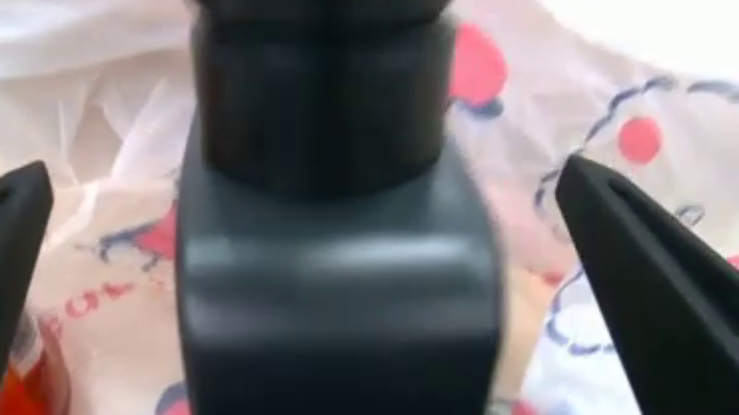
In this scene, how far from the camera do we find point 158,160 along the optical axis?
9.37 inches

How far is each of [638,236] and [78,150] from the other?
0.200m

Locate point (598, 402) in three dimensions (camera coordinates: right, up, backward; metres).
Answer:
(0.038, -0.033, -0.119)

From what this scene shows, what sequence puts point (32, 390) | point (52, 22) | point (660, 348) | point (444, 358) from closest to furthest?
point (444, 358)
point (660, 348)
point (32, 390)
point (52, 22)

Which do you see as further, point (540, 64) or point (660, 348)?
point (540, 64)

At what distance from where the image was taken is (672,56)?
0.441 ft

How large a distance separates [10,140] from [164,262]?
7.8 centimetres

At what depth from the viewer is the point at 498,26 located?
0.152 m

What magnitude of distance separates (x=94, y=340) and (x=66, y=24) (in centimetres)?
11.2

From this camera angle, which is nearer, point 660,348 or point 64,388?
point 660,348

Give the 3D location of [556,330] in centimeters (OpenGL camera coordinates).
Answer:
(3.5, -2.4, -13.4)

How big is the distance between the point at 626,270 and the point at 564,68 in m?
0.058

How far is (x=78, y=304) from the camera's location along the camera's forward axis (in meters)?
0.186

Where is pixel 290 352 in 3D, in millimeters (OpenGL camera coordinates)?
(-8, -14, -63)

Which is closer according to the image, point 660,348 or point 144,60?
point 660,348

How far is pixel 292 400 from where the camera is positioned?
0.067 meters

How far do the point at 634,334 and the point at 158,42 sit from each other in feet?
0.595

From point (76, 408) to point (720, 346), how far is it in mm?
141

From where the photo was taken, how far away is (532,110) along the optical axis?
0.539ft

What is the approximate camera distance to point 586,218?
122mm

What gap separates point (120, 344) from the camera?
0.580 ft

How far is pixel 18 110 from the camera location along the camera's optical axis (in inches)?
8.74

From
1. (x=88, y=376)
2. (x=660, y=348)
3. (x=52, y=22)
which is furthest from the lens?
(x=52, y=22)
